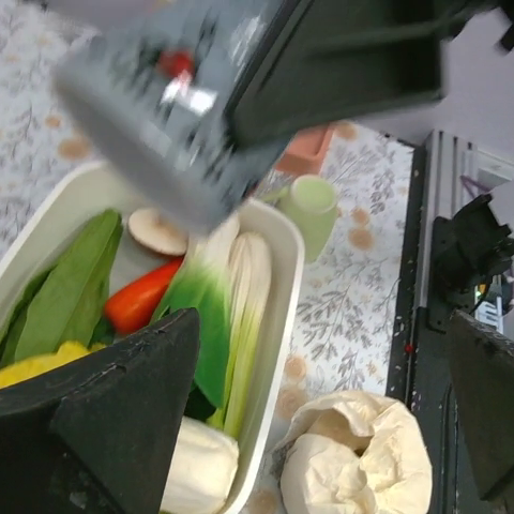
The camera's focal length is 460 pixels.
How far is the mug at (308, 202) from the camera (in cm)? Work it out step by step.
Physical span ≈ 8.5 cm
Edge pixels: (296, 179), (328, 240)
Span in pixels = √((328 − 296)² + (240 − 179)²) = 69 px
Depth = focal length × physical span / span in pixels = 460 × 8.5 / 69 = 56.7 cm
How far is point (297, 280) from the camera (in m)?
0.50
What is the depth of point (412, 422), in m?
0.42
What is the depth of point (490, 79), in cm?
76.3
